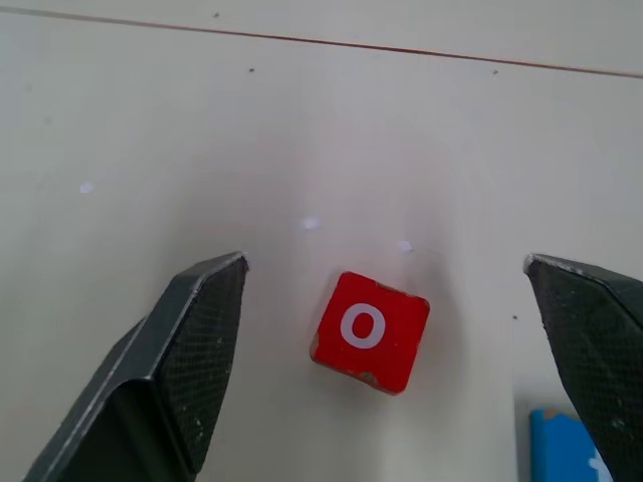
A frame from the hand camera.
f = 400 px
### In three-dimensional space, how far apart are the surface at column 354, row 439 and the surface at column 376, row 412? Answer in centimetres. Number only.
1.0

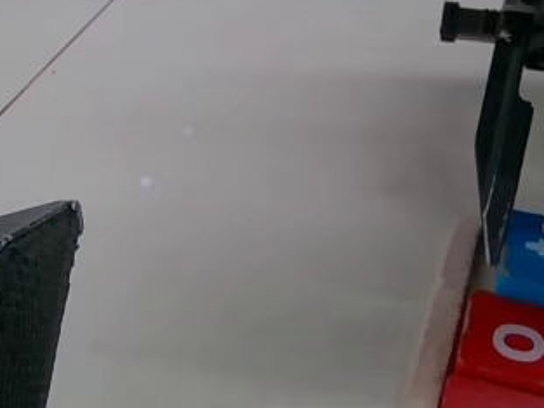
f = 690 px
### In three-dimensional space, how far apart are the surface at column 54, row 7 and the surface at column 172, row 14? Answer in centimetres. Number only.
8.0

